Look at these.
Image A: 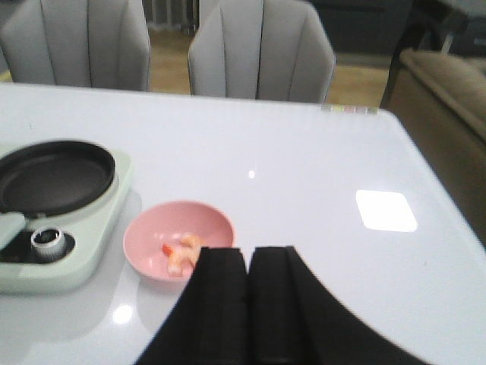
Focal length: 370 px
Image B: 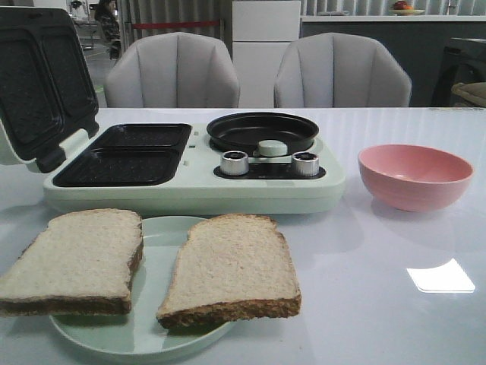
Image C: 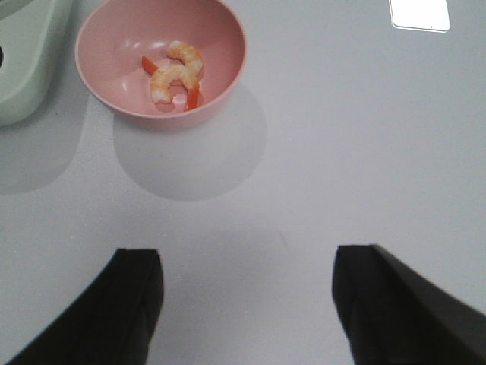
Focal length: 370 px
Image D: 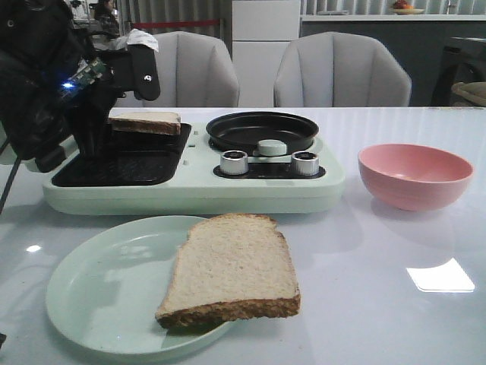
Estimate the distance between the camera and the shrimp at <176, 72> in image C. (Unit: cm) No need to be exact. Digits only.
34
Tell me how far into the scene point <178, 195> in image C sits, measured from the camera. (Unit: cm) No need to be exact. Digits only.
31
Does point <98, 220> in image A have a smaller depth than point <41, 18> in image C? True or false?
false
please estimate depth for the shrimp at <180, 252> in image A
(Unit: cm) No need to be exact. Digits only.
49
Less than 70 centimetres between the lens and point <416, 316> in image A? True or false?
true
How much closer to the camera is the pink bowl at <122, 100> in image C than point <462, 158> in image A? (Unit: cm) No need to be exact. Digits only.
88
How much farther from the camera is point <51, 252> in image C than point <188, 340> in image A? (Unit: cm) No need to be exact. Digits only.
22
